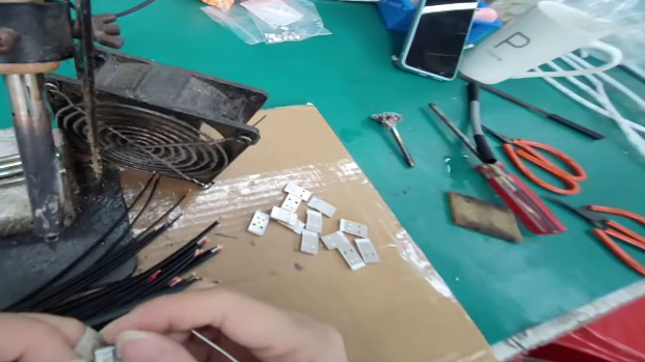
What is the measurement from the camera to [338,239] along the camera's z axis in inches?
11.69

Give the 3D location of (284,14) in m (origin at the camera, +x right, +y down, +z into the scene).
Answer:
(-0.037, -0.293, 0.408)

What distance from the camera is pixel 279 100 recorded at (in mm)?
343

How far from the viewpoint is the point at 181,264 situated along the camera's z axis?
8.52 inches

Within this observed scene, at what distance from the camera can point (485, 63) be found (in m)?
0.49

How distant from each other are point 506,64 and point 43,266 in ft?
1.83

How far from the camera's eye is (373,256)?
0.996ft

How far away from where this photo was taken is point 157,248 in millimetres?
226

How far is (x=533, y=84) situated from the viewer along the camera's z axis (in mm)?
594

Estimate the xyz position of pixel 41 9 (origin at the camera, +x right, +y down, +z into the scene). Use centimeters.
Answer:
(-6.8, -5.6, 5.5)

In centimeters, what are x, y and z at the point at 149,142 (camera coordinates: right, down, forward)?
(-10.1, -2.7, 18.2)

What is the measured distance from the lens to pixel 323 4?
464 millimetres

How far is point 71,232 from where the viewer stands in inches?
7.82
